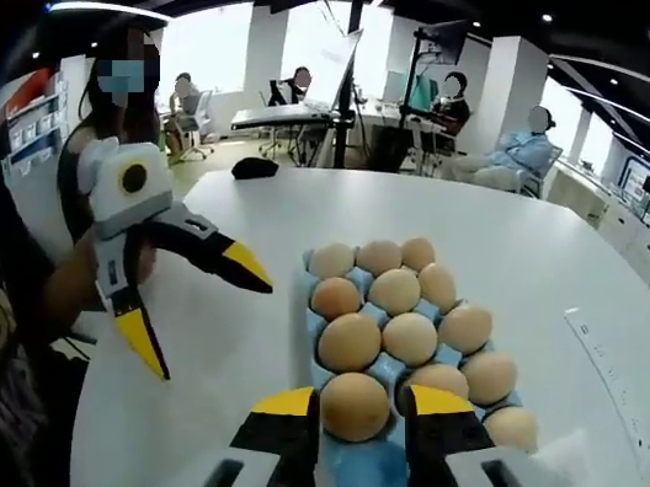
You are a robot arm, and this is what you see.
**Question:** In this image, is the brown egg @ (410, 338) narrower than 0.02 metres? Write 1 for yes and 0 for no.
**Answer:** 0

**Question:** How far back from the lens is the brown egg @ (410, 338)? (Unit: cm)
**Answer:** approx. 17 centimetres

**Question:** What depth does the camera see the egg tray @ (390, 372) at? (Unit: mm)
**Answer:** approx. 160 millimetres

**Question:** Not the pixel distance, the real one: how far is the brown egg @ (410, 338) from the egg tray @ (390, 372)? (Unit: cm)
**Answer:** approx. 3 centimetres

